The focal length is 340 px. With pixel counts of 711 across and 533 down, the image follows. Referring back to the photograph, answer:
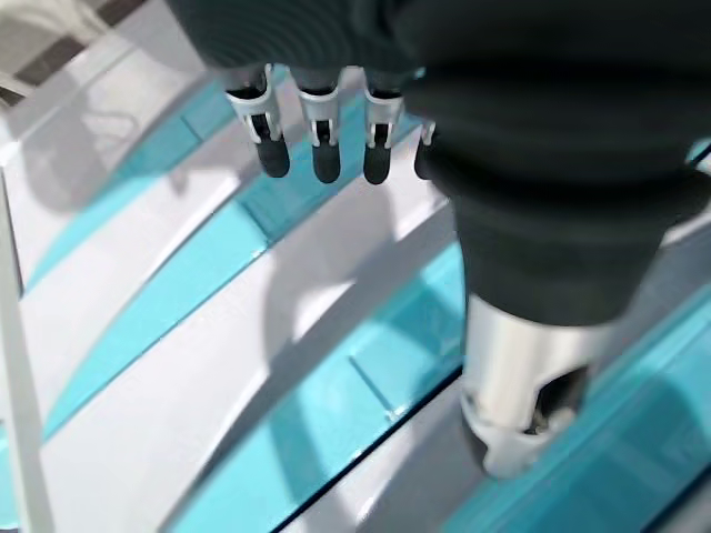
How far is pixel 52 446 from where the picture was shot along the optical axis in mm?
247

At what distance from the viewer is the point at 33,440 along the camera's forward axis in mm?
250

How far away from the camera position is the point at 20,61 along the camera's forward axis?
0.44 m

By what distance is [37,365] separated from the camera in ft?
0.87
